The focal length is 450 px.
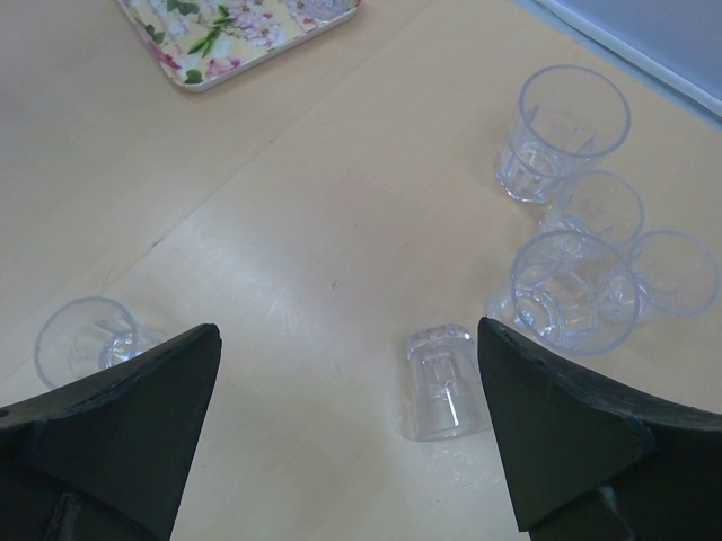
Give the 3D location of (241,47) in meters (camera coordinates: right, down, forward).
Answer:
(-0.122, -0.227, 0.445)

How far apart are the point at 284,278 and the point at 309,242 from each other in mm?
38

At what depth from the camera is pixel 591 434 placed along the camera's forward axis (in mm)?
75

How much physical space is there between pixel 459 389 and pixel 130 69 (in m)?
0.433

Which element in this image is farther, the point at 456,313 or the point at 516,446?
the point at 456,313

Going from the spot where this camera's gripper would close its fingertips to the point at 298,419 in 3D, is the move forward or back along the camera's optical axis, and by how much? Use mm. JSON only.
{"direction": "forward", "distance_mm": 189}

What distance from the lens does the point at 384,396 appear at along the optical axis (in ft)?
1.131

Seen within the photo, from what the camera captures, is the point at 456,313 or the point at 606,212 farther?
the point at 606,212

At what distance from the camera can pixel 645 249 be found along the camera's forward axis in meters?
0.388

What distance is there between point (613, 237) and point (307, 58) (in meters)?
0.338

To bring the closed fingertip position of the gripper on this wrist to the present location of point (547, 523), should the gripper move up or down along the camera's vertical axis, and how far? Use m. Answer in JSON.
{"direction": "down", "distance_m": 0.034}

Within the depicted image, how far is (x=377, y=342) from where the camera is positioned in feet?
1.176

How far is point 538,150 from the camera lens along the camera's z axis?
0.344 m

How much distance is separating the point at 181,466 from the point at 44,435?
0.179 ft

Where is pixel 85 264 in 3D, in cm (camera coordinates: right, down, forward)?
(-23.4, -0.8, 37.3)

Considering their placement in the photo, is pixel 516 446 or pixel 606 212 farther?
pixel 606 212

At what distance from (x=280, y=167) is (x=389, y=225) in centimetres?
11.4

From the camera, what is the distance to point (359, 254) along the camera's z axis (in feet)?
1.252

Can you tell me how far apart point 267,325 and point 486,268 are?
18.9cm

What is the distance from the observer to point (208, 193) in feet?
1.300

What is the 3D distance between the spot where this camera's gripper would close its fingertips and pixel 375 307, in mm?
219

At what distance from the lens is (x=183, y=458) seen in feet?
0.385

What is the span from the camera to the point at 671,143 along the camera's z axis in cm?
42.7

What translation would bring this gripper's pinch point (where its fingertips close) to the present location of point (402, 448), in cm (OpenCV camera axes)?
(3.4, 11.1, 18.4)

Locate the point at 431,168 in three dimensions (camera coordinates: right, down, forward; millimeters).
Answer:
(63, -97, 410)

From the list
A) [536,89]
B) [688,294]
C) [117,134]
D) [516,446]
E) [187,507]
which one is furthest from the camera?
[117,134]

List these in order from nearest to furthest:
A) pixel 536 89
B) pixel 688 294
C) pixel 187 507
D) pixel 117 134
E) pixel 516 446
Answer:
pixel 516 446 → pixel 187 507 → pixel 536 89 → pixel 688 294 → pixel 117 134
